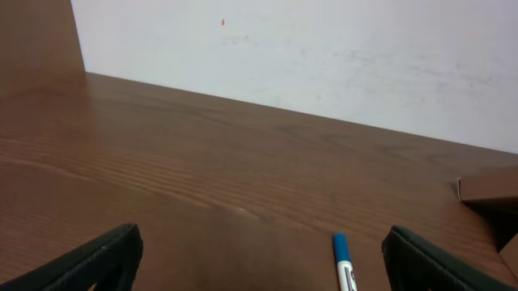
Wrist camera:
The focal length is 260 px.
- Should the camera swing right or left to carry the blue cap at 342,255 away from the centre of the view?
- Left
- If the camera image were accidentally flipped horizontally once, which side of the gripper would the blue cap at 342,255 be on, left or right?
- Left
